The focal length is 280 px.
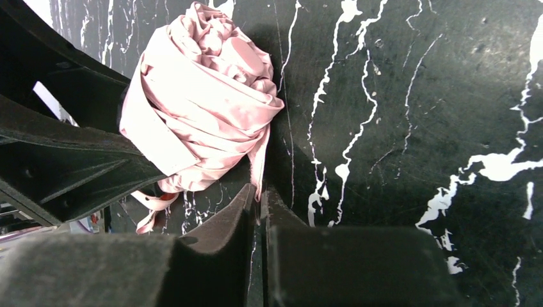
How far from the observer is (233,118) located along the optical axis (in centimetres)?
13.6

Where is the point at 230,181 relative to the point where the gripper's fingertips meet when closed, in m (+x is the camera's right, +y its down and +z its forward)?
(-0.021, -0.001, 0.041)

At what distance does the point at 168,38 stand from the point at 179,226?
0.589 feet

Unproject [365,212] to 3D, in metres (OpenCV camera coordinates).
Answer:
(0.041, 0.024, 0.121)

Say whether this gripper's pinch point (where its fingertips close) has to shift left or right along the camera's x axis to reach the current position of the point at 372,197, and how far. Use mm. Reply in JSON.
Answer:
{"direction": "right", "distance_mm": 51}

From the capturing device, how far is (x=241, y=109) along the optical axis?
0.133 m

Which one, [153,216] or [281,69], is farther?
[153,216]

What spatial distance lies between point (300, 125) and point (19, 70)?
0.539 feet

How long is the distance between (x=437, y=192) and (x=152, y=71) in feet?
0.434

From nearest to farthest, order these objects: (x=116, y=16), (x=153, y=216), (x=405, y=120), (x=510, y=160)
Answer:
(x=510, y=160) → (x=405, y=120) → (x=153, y=216) → (x=116, y=16)

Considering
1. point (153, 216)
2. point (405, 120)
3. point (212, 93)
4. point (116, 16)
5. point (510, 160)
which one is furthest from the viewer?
point (116, 16)

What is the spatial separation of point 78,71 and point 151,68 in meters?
0.073

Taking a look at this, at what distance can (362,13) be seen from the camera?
0.365 feet

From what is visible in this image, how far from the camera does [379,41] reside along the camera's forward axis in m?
0.108

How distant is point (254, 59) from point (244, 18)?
0.141 feet

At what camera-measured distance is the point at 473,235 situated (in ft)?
0.308

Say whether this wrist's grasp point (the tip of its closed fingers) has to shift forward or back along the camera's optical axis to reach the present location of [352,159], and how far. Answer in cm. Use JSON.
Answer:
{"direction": "back", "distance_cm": 2.7}

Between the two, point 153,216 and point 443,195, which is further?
point 153,216

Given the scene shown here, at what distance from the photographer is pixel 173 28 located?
0.128 metres

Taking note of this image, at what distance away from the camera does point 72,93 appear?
17.8 cm

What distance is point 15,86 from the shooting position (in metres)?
0.154

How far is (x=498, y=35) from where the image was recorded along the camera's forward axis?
83 mm

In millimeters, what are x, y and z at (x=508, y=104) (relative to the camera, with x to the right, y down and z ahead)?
(72, -16, 83)

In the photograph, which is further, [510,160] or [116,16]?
[116,16]

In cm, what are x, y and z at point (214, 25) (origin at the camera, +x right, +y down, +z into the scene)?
(-2.7, -6.2, 13.2)

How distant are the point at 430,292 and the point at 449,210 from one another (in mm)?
83

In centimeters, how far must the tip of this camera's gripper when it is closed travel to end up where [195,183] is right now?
4.5
